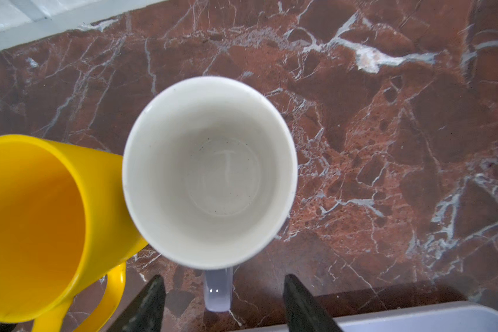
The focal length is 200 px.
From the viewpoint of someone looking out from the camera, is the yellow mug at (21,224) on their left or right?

left

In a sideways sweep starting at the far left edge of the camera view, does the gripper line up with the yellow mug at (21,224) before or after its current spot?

before

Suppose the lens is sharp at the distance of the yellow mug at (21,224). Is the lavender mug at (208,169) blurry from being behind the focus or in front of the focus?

behind the focus

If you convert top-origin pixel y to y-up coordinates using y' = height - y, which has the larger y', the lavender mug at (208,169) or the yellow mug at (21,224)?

the lavender mug

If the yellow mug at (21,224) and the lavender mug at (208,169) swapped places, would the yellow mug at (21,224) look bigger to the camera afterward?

no

